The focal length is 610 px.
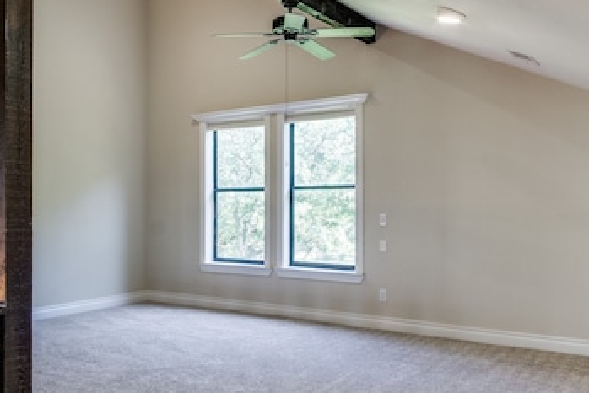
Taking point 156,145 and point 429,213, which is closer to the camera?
point 429,213

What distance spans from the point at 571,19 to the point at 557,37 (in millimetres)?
661

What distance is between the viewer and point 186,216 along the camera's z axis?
312 inches

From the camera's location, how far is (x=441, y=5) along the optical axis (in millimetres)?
4191

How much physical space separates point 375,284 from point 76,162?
3.78 metres

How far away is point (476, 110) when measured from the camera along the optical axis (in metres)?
6.28

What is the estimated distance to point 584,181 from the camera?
587cm

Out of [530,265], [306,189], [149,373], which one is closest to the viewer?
[149,373]

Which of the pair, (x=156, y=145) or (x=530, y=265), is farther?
(x=156, y=145)

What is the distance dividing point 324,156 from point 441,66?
1.54 metres

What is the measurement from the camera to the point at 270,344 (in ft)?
18.9

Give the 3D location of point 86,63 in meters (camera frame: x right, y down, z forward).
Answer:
(-2.56, -1.65, 7.37)

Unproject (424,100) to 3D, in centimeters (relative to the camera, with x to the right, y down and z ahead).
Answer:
(128, -96, 654)

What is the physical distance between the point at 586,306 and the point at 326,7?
356cm

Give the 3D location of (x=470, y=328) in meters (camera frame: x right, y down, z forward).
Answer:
(1.69, 1.30, 6.29)

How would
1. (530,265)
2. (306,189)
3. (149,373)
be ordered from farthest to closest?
(306,189), (530,265), (149,373)

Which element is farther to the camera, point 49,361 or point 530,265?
point 530,265

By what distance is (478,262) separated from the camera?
6.26 meters

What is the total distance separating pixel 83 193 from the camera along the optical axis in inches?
287

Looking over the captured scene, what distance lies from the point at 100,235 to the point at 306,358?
3.48 metres

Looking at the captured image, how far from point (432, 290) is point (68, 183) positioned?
14.1 feet

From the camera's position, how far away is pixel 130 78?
8.02 m

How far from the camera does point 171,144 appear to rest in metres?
8.08
